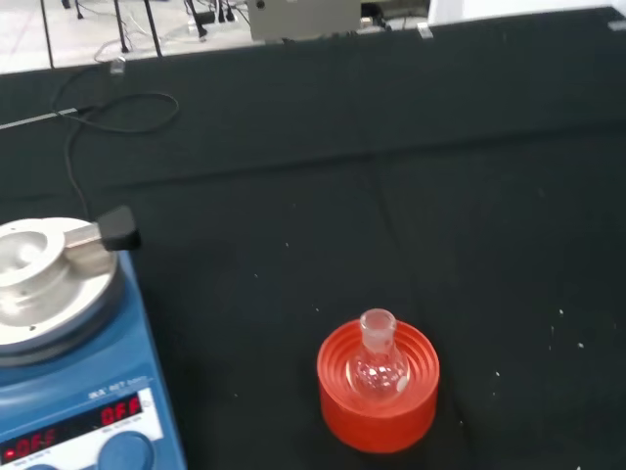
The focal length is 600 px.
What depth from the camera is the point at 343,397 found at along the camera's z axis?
0.452 m

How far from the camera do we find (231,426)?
0.487m

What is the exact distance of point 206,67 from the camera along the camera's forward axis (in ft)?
3.062

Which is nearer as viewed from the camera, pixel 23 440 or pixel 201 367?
pixel 23 440

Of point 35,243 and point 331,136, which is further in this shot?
point 331,136

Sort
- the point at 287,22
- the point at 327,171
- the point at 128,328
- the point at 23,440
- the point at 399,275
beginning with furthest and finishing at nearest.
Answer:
the point at 287,22 → the point at 327,171 → the point at 399,275 → the point at 128,328 → the point at 23,440

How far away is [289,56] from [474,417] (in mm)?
656

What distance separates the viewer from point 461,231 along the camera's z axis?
2.100ft

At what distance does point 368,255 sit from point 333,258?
1.45 inches

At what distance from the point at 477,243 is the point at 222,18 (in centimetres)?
232.6

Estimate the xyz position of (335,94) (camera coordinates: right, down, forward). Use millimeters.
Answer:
(29, -203, 857)

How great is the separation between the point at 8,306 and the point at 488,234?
1.497 feet

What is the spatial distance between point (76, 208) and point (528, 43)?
708 millimetres

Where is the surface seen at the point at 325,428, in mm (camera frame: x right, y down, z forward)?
(8, 155, 482)

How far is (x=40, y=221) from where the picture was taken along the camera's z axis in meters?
0.509

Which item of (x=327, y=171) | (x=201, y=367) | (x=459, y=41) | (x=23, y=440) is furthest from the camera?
(x=459, y=41)

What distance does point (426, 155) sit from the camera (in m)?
0.743

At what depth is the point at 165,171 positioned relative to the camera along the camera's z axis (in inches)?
29.26

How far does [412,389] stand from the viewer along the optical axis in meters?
0.455

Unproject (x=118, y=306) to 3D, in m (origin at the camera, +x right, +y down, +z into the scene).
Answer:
(-0.166, 0.060, 0.506)

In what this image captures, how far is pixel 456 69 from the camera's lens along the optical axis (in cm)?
89.5

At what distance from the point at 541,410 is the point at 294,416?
199 millimetres

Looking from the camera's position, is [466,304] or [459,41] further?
[459,41]
